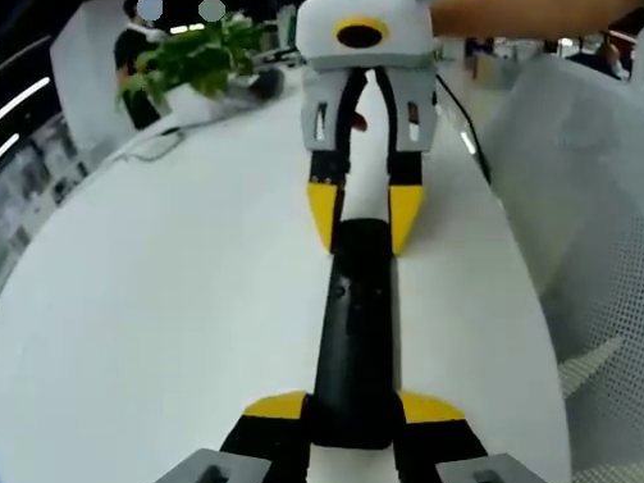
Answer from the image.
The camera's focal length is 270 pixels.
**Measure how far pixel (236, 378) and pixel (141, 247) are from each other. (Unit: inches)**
Estimated: 8 inches.

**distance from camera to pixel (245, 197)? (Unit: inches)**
11 inches, roughly.

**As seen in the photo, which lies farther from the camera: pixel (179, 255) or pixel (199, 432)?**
It would be pixel (179, 255).

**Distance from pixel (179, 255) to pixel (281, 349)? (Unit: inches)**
About 6 inches, straight-line.

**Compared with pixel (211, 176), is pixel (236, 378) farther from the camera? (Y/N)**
N

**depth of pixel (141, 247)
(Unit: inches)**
I'd say 10 inches.

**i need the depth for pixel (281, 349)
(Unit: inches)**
Pixel (281, 349) sits about 6 inches away.

